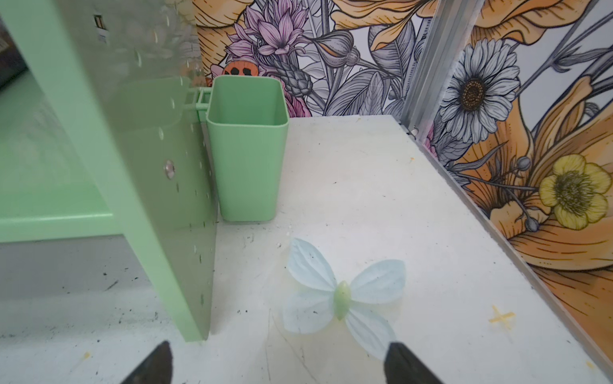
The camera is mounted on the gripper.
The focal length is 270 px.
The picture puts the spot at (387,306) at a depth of 8.5 inches.
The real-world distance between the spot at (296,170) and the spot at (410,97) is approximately 10.5 inches.
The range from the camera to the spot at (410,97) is 18.6 inches.
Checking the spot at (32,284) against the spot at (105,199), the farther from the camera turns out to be the spot at (32,284).
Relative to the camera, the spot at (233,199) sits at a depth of 9.0 inches.
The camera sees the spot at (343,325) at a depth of 7.9 inches.
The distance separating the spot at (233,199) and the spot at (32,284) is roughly 6.8 inches.
